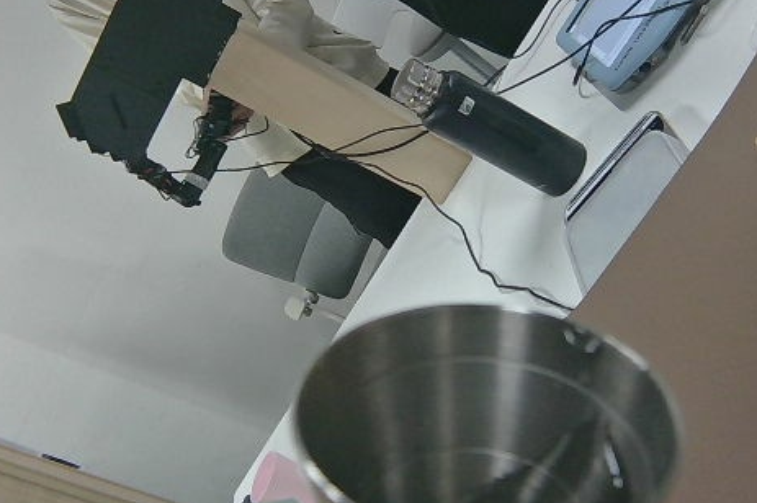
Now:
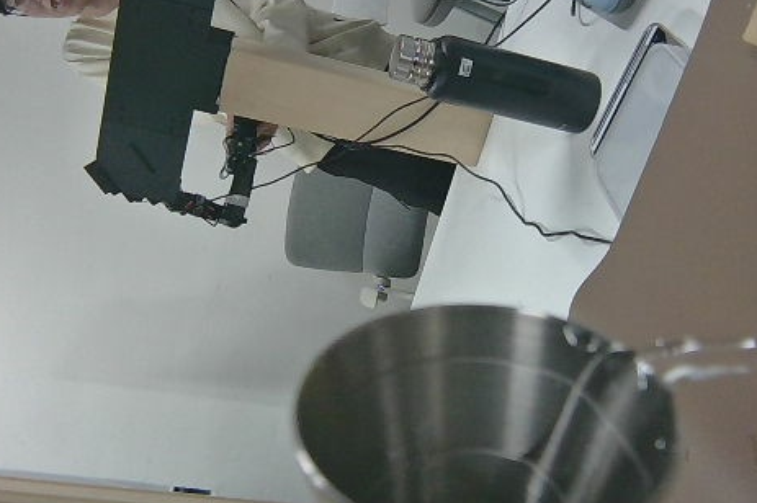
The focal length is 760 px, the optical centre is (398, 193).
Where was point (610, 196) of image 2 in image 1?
[576, 264]
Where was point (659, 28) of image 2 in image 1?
[658, 117]
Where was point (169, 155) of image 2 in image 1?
[144, 116]
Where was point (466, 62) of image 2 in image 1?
[468, 101]
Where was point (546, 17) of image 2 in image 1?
[547, 80]
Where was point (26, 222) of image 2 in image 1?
out of view
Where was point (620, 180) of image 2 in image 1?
[590, 251]
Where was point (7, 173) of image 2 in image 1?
out of view
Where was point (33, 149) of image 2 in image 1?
out of view
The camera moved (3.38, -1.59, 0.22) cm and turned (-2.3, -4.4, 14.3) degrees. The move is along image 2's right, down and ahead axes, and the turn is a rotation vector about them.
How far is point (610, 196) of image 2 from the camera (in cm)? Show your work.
In image 1: (576, 264)
Lens distortion: small
Without the rotation = (576, 264) rotated by (2.3, 4.4, -14.3) degrees = (646, 180)
Parallax in x = 646 - 610 = 36 px
Pixels from centre = 646 - 398 = 248 px
Depth = (focal length × move right - pixels from centre × move ahead) / parallax = (760 × 3.38 - 248 × 0.22) / 36 = (2568.8 - 54.56) / 36 = 2514.24 / 36 = 69.8 cm
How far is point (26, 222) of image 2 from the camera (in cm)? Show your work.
In image 1: out of view, so can't triangulate
Depth by eye ≈ 239.3 cm
